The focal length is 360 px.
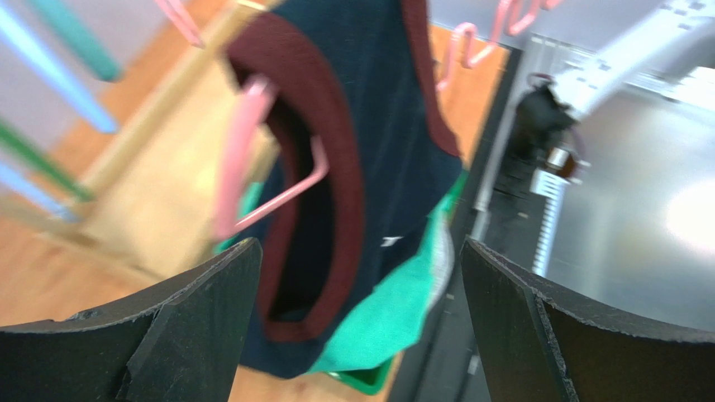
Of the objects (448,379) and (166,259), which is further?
(166,259)

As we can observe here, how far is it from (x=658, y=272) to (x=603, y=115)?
312 millimetres

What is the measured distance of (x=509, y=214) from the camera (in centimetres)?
62.2

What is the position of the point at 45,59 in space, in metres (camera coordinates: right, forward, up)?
(-0.168, 0.190, 0.077)

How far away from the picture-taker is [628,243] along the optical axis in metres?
0.61

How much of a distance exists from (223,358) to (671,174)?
83.5 centimetres

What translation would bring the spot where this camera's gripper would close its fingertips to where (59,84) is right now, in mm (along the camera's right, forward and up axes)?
(-165, 47, 85)

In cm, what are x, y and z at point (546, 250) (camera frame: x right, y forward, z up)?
(30.5, 59.7, -7.7)

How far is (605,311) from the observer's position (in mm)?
79

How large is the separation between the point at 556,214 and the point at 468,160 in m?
0.18

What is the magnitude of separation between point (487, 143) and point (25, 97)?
789 mm

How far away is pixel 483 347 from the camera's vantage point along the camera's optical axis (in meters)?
0.12

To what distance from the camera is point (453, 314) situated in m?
0.56

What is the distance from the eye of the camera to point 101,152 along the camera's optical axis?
0.65m

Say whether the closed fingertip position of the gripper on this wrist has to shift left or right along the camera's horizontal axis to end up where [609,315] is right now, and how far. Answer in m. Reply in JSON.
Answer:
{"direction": "right", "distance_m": 0.054}

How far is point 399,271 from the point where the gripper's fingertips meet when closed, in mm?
262

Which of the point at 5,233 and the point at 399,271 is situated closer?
the point at 399,271

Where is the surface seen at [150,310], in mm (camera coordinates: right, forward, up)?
(-45, 77, -23)

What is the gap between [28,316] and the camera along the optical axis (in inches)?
21.04

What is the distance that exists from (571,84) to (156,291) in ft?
1.93

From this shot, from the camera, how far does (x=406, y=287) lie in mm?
399

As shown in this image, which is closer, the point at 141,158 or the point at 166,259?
the point at 166,259

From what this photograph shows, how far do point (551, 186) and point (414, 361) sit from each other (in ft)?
1.28

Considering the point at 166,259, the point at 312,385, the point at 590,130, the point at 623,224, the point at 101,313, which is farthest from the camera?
the point at 590,130

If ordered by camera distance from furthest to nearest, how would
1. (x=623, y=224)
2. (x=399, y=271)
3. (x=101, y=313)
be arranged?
(x=623, y=224) > (x=399, y=271) > (x=101, y=313)

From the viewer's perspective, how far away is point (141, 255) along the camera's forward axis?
56.8 centimetres

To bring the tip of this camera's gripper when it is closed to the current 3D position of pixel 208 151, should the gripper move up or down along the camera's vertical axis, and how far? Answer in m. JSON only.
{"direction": "up", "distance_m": 0.115}
